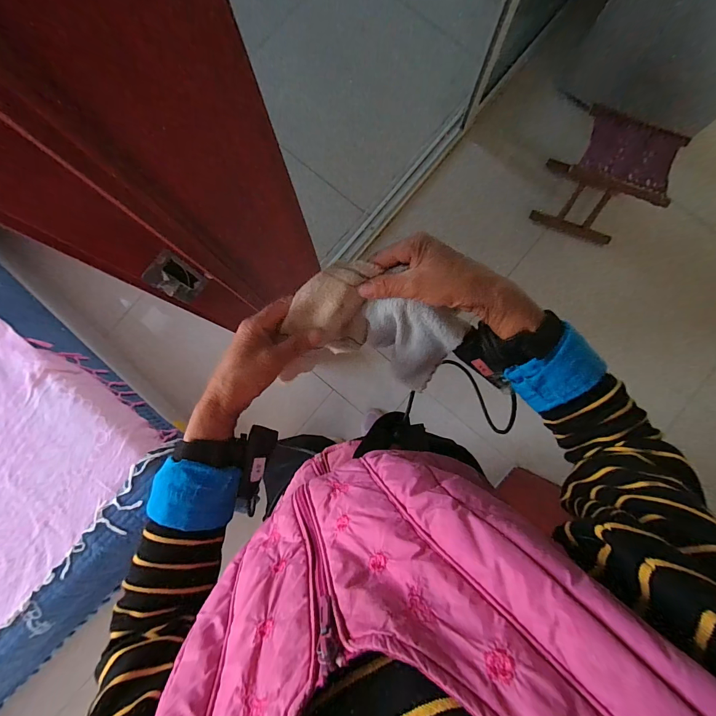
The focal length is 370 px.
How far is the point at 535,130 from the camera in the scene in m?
1.360

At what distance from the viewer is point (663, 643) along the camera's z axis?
0.137 meters

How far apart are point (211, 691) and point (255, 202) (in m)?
0.449

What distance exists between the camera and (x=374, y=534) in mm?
231

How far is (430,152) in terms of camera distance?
1.404 m

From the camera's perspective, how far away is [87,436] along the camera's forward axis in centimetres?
91.3

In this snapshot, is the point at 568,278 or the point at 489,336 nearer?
the point at 489,336

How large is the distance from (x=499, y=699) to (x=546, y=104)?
68.49 inches

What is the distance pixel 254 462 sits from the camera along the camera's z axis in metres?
0.367

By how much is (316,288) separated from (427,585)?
0.261 metres

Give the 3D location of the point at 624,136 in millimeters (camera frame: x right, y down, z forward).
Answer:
(791, -659, 1091)

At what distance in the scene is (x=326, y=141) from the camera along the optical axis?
4.772 feet

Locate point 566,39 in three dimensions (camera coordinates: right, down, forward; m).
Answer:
(0.719, -1.100, 1.268)

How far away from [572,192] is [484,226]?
0.330m

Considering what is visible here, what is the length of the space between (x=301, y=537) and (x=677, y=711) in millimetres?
206

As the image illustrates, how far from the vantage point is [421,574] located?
0.197 meters

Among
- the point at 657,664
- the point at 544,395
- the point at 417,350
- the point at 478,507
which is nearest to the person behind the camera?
the point at 657,664

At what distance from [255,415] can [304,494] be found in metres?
1.096

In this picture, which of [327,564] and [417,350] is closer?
[327,564]

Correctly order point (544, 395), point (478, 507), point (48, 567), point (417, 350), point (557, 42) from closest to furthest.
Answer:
point (478, 507)
point (544, 395)
point (417, 350)
point (48, 567)
point (557, 42)

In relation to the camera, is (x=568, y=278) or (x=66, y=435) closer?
(x=66, y=435)

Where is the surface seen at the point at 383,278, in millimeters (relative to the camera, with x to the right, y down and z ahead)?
(24, -74, 342)

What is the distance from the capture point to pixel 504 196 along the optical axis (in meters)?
1.471
